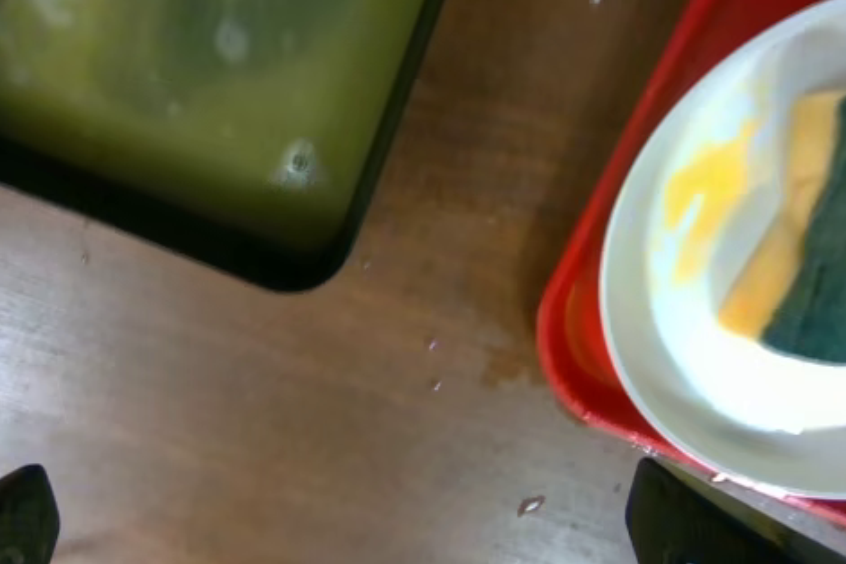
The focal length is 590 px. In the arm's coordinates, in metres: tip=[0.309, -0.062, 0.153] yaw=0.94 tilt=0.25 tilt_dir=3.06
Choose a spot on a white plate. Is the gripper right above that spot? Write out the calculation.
White plate: pixel (805, 428)
Spot straight below the gripper: (395, 276)
Error right in the picture ≈ 0.174 m
Error up in the picture ≈ -0.059 m
Picture right, in the arm's axes = (cos(yaw), sin(yaw)) = (cos(0.94), sin(0.94)) = (0.590, 0.808)
Picture up, in the arm's axes = (-sin(yaw), cos(yaw)) = (-0.808, 0.590)
Move = error right × picture right + error up × picture up = 0.174 × (0.590, 0.808) + (-0.059) × (-0.808, 0.590) = (0.150, 0.106) m
Target = tip + move = (0.309, -0.062) + (0.150, 0.106) = (0.459, 0.044) m
Length of the move = √(0.150² + 0.106²) = 0.184 m
Lined up (within 0.02 m)? 0.184 ≥ 0.02, so no
